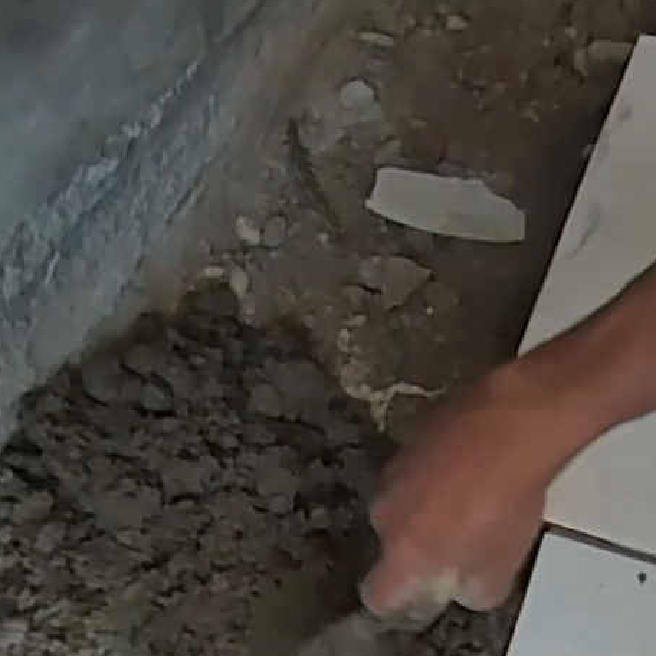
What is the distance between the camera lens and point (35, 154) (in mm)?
531

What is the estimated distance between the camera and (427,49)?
0.90m

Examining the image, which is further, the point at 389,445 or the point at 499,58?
the point at 499,58

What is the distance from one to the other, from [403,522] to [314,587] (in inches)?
6.79

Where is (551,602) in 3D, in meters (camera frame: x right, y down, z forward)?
(0.129, 0.157, 0.505)

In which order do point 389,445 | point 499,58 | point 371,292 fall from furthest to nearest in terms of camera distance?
point 499,58 > point 371,292 > point 389,445

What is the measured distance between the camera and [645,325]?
36.2cm

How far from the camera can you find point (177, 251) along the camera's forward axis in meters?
0.74

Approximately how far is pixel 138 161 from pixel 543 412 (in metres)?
0.38

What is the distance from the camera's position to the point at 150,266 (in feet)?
2.37

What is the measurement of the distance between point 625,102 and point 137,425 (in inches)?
18.96

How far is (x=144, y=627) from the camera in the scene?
545 millimetres

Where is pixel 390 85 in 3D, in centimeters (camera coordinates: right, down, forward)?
(6.2, -23.2, 87.4)

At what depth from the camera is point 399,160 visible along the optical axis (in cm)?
80.5

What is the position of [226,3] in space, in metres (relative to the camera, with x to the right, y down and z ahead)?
(-0.072, -0.237, 0.683)

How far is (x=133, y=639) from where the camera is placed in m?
0.54

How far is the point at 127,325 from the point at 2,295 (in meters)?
0.15

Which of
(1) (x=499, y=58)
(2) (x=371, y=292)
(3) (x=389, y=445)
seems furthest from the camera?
(1) (x=499, y=58)

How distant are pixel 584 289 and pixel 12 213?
1.268ft

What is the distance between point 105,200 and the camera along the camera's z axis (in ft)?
2.07

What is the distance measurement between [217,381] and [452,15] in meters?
0.49
